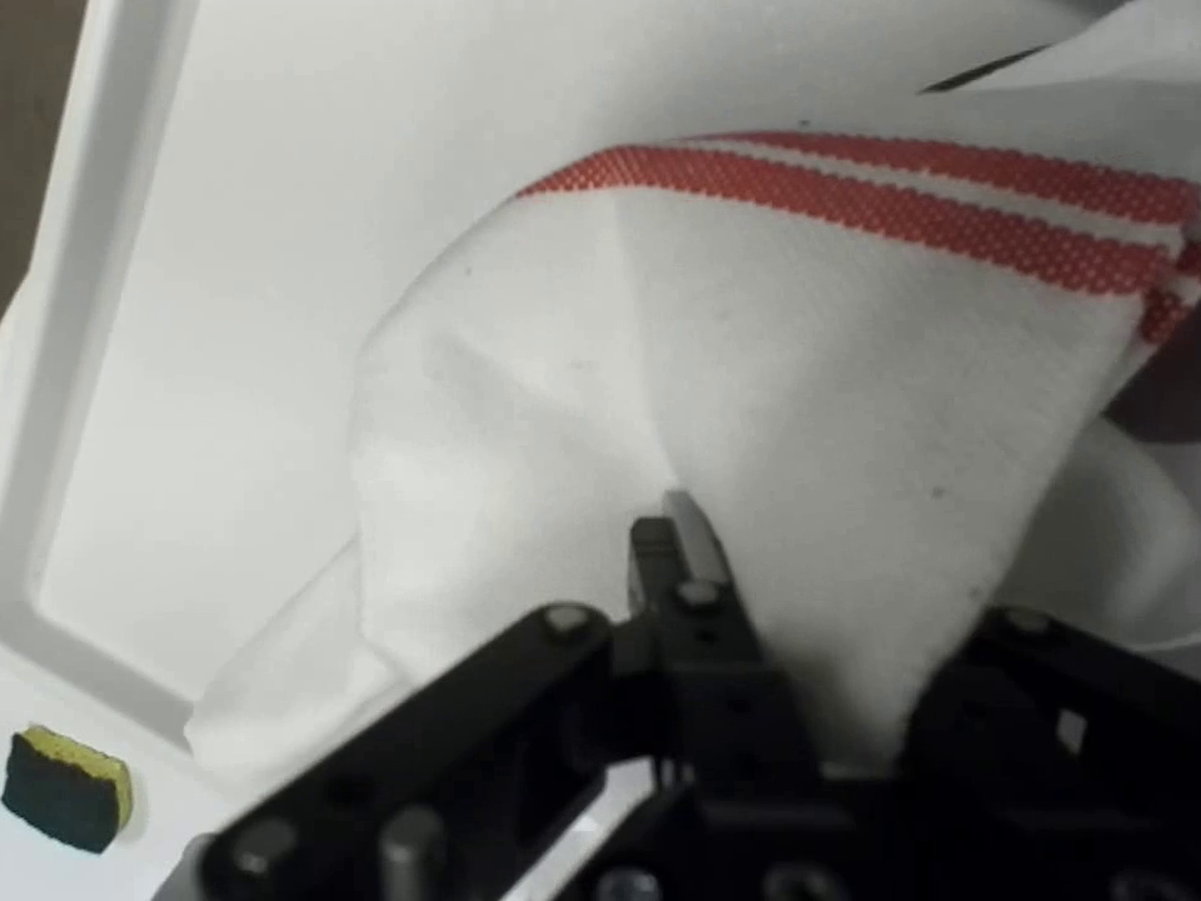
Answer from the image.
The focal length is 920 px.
Judging by the image, how wide do you think the sponge is?
7.3cm
Tell me the distance from the camera to the sponge.
47.4cm
